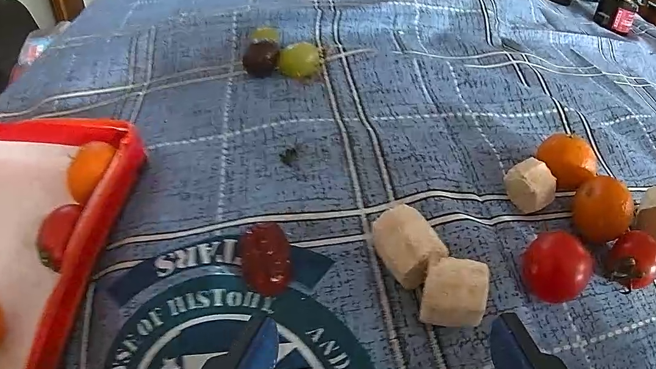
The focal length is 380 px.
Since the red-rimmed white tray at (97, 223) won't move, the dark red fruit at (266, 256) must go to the left in the image to meet it.
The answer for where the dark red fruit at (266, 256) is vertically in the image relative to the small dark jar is down.
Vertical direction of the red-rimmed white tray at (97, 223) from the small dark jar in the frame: down
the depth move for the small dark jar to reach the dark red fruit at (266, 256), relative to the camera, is closer
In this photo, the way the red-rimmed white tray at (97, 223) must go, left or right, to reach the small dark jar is right.
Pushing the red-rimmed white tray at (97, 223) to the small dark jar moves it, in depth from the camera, farther
